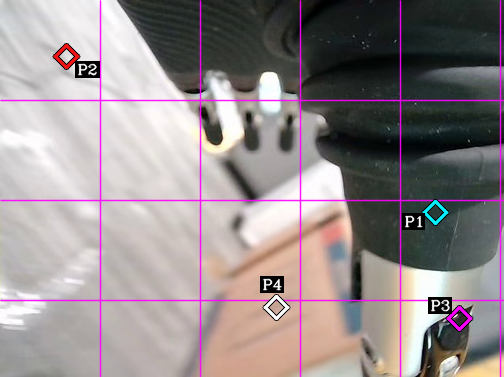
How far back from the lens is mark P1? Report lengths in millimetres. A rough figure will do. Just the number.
57

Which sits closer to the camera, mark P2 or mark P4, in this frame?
mark P4

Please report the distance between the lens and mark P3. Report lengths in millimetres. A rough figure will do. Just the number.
73

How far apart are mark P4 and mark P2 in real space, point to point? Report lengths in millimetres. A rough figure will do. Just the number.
1143

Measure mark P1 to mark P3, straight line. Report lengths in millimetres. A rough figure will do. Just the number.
42

